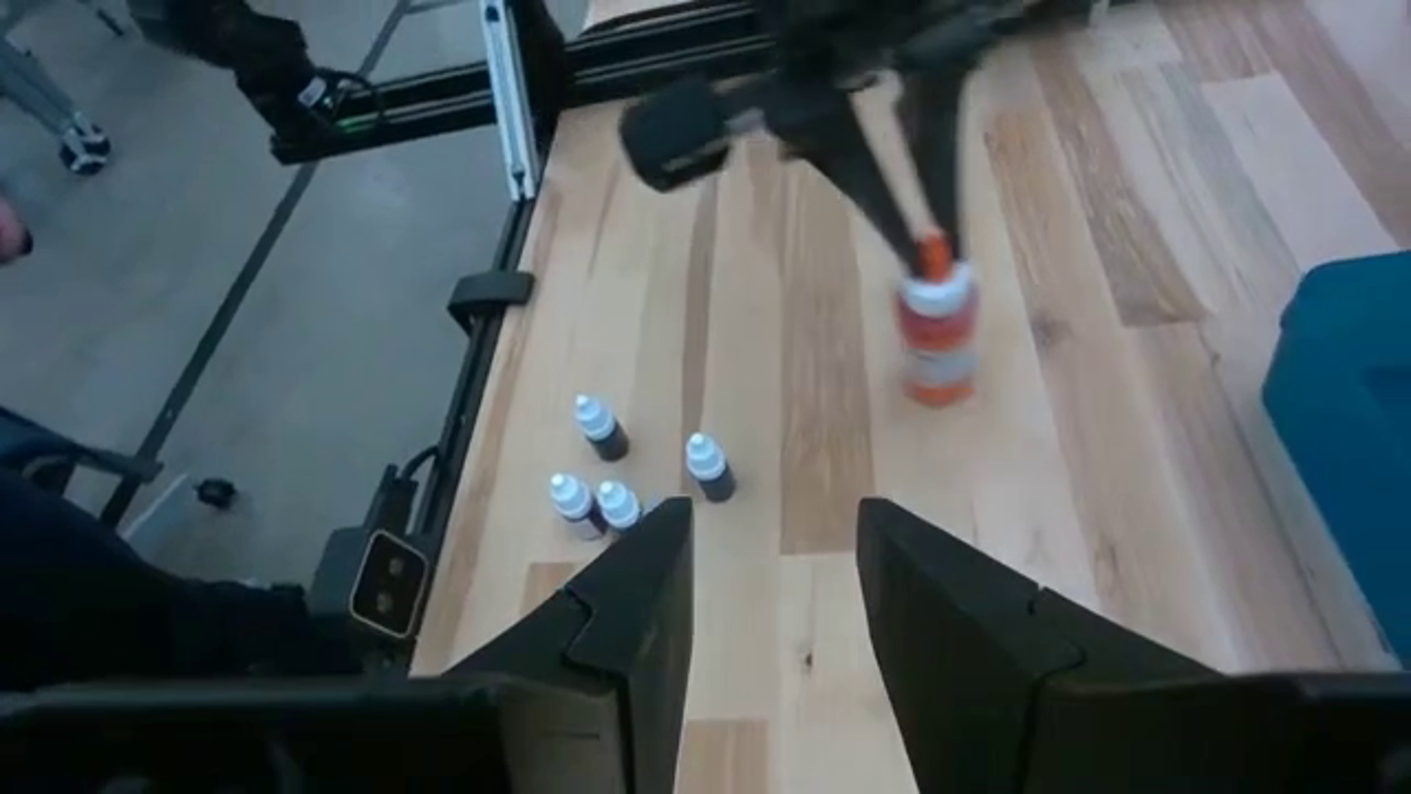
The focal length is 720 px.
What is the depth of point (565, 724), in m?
0.04
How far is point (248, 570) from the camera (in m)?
1.47
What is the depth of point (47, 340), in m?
2.14
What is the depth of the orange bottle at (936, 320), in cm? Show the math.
Physical span ≈ 3.1 cm
Edges: (900, 320), (975, 320)
Span in the image = 975 - 900 = 75 px
Depth = focal length * physical span / span in the image = 720 * 3.1 / 75 = 29.8 cm
